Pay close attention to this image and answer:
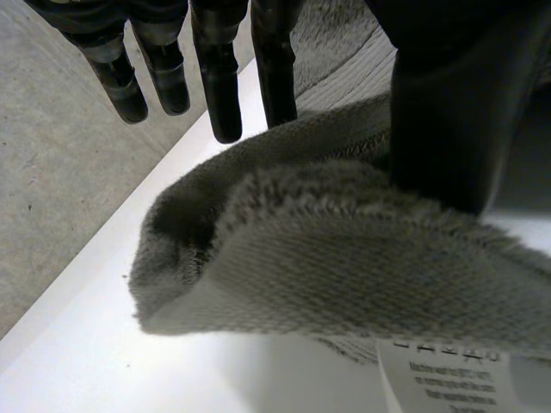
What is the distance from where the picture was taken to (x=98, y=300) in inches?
16.39

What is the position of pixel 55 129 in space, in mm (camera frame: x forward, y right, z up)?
(523, -345, 125)

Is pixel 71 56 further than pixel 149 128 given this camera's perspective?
No

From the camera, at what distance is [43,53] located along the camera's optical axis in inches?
19.86

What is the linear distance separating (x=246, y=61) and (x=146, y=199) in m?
0.371

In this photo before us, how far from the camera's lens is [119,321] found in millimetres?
355

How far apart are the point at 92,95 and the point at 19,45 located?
0.109m

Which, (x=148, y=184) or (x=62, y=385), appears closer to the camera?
(x=62, y=385)

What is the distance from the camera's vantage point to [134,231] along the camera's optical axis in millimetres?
489

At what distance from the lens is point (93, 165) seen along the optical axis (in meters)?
0.560

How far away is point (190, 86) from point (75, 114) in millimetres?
209

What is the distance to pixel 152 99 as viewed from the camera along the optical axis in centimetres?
60.6

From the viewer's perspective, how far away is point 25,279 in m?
0.520

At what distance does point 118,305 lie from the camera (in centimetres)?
38.0

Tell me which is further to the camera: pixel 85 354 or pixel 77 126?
pixel 77 126

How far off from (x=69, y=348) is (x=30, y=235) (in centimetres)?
23.1

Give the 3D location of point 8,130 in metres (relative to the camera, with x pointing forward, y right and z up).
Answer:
(0.489, -0.392, 0.116)
